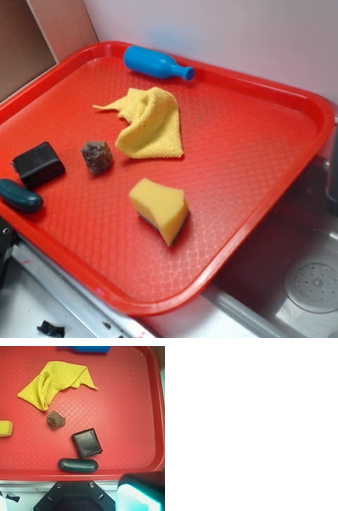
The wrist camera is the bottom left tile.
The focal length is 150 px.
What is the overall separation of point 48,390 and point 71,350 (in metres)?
0.102

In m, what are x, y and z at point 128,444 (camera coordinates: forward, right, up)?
(0.294, 0.091, -0.032)

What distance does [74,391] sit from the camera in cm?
29.3

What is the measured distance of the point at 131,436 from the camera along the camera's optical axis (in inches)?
11.70

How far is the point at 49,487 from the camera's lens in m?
0.263

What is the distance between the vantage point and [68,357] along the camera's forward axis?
0.301 m

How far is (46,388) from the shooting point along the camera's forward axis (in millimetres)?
264

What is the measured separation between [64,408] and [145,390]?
0.170 m

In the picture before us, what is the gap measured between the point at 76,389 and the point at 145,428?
6.20 inches

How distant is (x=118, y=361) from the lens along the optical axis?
31.4 centimetres

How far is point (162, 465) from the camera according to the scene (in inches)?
11.30

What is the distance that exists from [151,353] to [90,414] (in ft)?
0.612

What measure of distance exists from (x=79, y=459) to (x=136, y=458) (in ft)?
0.373

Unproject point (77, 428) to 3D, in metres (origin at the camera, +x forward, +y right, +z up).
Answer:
(0.285, -0.010, 0.000)

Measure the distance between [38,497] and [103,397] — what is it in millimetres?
231

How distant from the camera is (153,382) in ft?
1.023

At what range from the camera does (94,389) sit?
0.981ft

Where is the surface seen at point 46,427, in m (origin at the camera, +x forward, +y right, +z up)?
(0.278, -0.069, 0.002)
